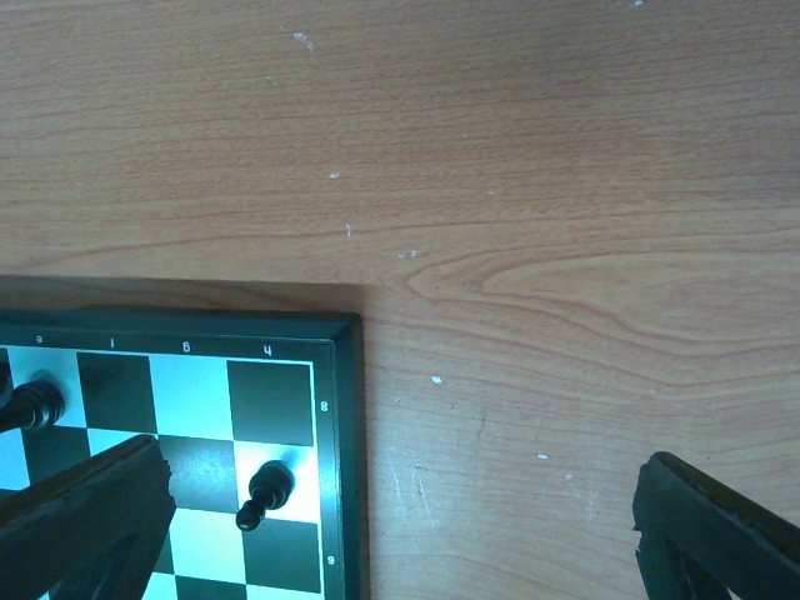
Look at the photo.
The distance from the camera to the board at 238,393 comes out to eighteen centimetres.
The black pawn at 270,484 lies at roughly eighteen centimetres from the camera.
